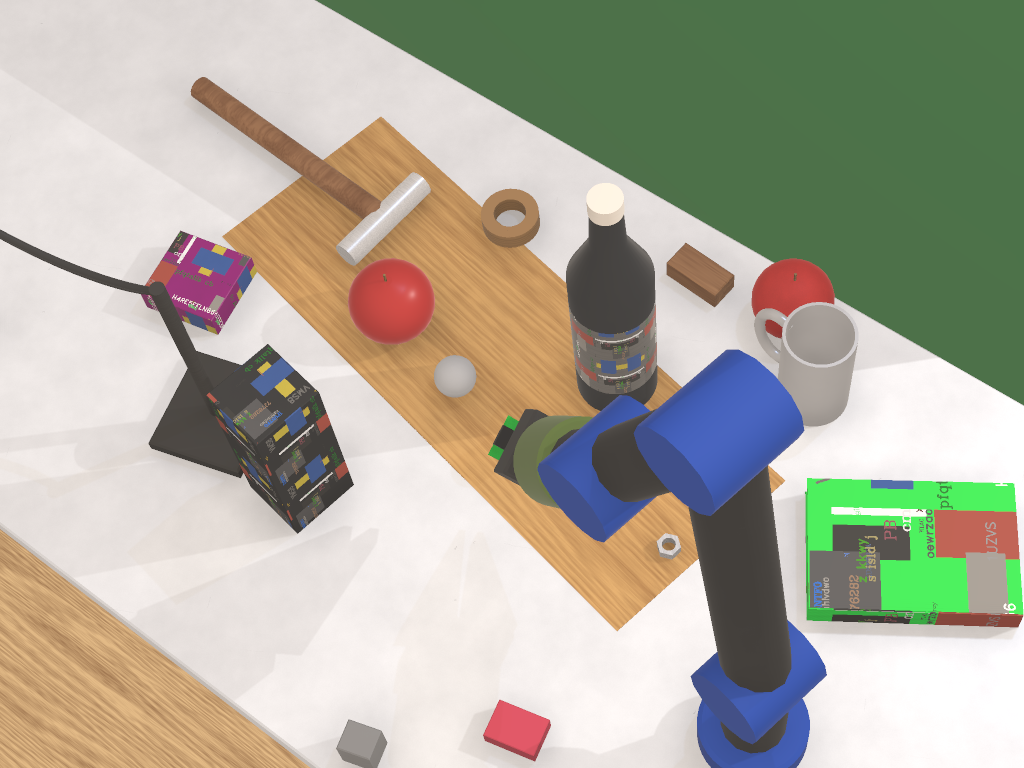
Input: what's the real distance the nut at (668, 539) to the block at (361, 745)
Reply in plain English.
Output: Best guess: 0.33 m.
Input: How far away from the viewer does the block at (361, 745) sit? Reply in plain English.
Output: Its depth is about 1.51 m.
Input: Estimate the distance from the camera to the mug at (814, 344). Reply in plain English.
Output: Estimated at 1.65 m.
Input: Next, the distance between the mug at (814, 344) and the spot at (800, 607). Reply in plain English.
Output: Around 0.24 m, point to point.
